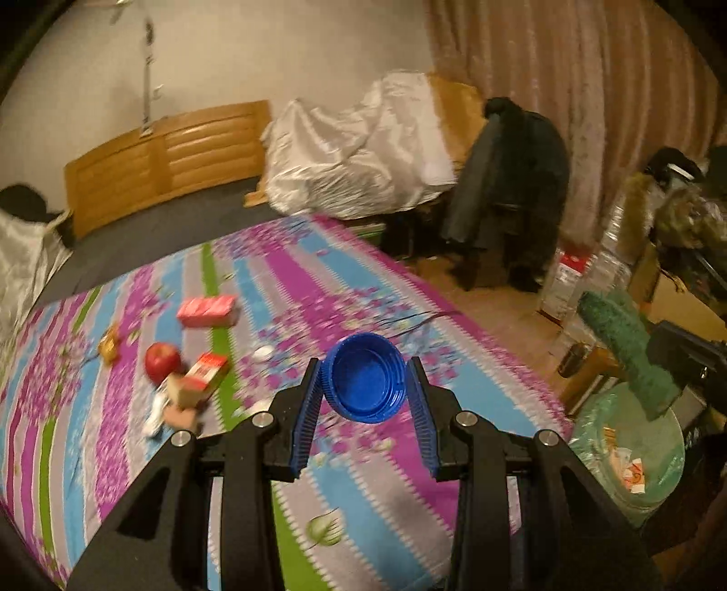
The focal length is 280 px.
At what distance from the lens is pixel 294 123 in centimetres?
124.1

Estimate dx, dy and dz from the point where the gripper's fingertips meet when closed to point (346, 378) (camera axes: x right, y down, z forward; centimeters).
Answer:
(-0.8, -0.1, -1.2)

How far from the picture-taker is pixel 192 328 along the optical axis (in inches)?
19.32

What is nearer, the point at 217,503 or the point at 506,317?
the point at 217,503

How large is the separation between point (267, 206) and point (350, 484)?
113.2cm

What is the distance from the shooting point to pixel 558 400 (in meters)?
0.343

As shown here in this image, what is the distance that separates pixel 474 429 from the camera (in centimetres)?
7.1

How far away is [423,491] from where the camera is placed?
9.97 inches

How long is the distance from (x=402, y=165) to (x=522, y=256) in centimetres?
78.5

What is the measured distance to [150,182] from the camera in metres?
1.222

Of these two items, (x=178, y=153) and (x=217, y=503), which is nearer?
(x=217, y=503)

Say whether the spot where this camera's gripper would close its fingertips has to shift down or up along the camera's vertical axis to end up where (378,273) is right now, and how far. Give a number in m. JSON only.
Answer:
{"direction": "up", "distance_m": 0.094}

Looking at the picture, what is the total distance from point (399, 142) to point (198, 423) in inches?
60.94

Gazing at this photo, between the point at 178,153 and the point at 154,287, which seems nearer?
the point at 154,287

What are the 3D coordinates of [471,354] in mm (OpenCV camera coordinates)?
(169, 87, 421)

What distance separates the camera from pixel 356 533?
0.215 meters

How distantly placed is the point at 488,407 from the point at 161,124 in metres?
2.027

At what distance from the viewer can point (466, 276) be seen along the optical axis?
1536mm

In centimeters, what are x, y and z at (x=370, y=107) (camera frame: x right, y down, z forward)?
(3.0, -124.4, 149.1)

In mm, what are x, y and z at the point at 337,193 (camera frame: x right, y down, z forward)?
(-130, -480, 1186)

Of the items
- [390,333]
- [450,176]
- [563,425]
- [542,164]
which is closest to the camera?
[563,425]

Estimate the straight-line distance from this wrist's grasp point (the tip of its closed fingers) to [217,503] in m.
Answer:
0.203

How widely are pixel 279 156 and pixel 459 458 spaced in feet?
4.859

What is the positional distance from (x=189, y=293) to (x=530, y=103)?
6.036 ft

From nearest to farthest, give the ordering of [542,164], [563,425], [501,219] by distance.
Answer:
[563,425], [542,164], [501,219]

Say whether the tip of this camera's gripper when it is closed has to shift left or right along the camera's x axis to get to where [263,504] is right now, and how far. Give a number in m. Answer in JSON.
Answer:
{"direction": "left", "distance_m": 0.022}

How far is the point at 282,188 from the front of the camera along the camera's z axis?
1135 millimetres
